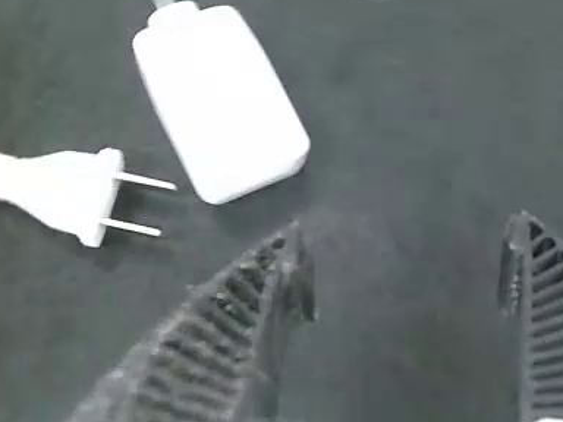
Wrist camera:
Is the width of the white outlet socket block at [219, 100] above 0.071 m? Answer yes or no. No
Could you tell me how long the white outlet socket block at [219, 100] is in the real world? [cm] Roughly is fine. I make the white outlet socket block at [219, 100] about 6 cm.
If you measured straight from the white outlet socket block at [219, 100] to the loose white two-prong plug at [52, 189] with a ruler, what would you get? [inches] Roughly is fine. Best guess: 2 in.
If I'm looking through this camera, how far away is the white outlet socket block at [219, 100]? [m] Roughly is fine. 0.18 m from the camera.
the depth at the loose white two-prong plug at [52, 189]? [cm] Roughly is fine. Somewhere near 17 cm.
